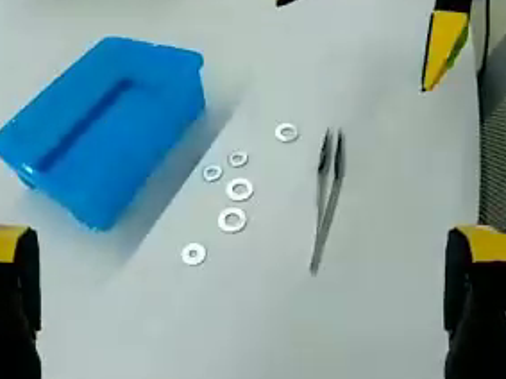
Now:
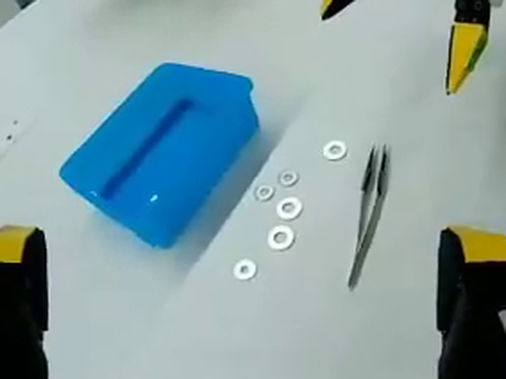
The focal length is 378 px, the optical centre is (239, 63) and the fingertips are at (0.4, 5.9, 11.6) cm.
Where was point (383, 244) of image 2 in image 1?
[342, 229]
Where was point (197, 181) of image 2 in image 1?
[139, 159]
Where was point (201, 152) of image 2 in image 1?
[142, 128]
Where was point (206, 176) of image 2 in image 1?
[149, 154]
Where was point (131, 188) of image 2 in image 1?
[68, 164]
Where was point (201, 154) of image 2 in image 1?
[142, 130]
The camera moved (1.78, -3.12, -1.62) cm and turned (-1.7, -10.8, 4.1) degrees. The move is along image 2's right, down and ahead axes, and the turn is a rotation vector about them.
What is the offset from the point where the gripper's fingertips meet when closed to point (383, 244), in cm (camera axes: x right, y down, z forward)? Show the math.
Match in image 1: (342, 229)
Lens distortion: too large to triangulate
Depth ≈ 23.0 cm
Right of the camera ≈ 10.1 cm
Down from the camera ≈ 12.7 cm
Offset = (right, down, depth) − fingertips = (10.1, 12.7, 23.0) − (0.4, 5.9, 11.6) = (9.7, 6.8, 11.4) cm
Between the fingers? no
